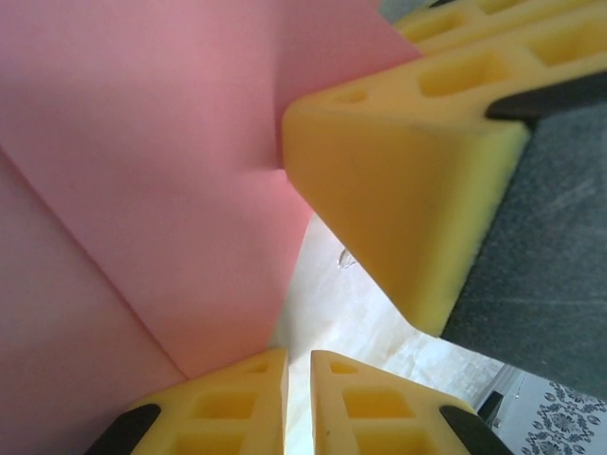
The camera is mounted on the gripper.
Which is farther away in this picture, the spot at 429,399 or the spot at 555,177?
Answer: spot at 429,399
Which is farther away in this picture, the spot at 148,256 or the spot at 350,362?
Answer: spot at 350,362
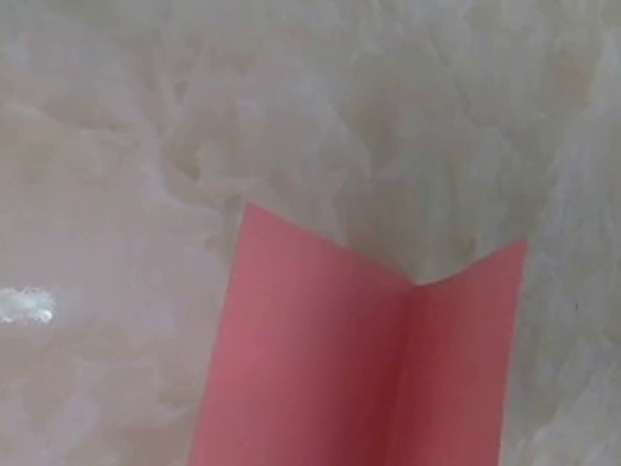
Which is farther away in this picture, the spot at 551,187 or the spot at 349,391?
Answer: spot at 551,187
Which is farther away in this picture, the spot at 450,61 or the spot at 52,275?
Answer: spot at 450,61
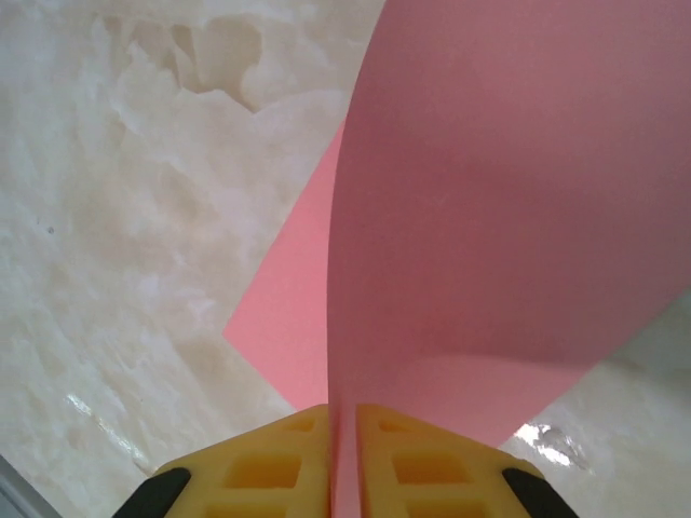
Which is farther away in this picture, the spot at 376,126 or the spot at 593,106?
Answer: spot at 376,126
